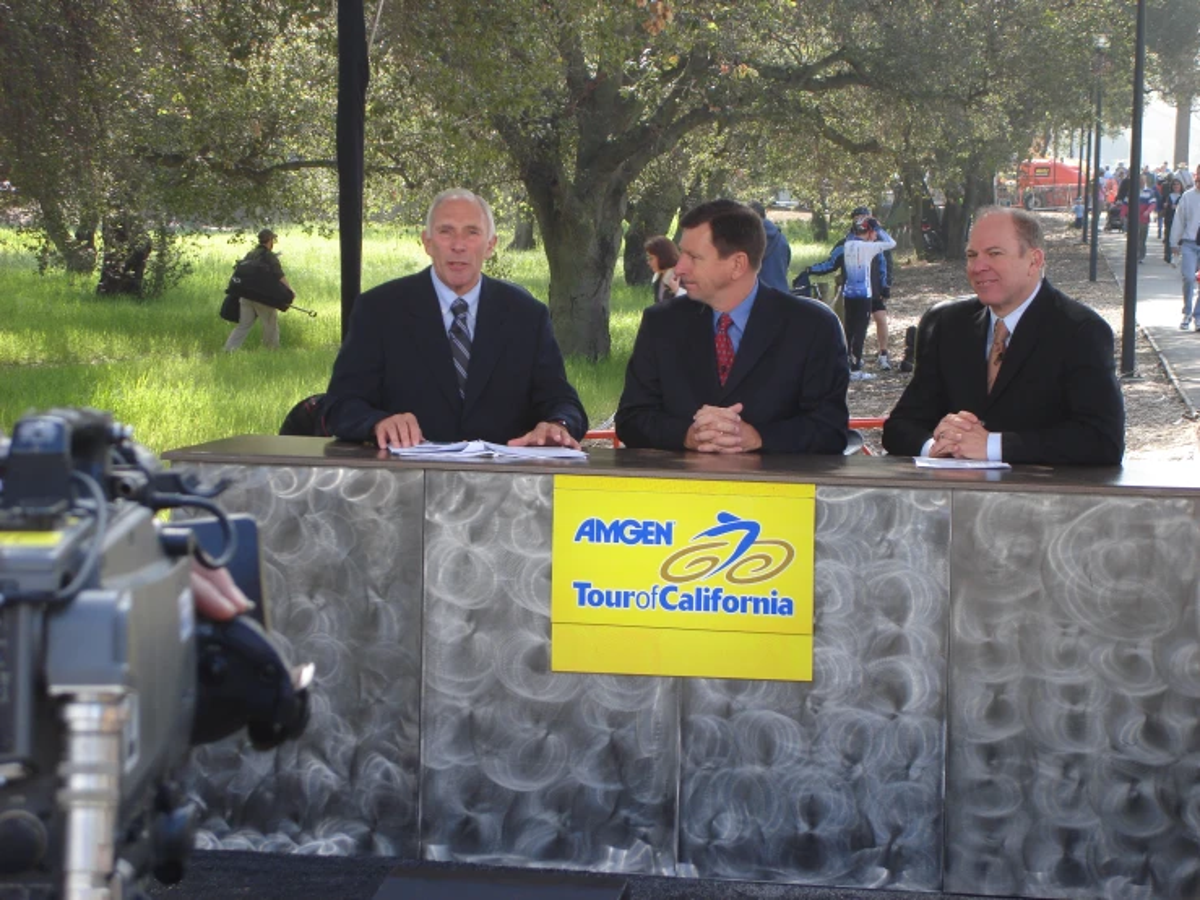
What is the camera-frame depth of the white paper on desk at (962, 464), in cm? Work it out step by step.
Edges: (914, 461), (1010, 467)
True span across the line of sight ≈ 31.1 cm
Apparent span = √((1010 - 914)² + (467 - 461)²) = 96 px
Focal length ≈ 1550 px
Distance = focal length · true span / apparent span = 1550 · 31.1 / 96 = 502.1 cm
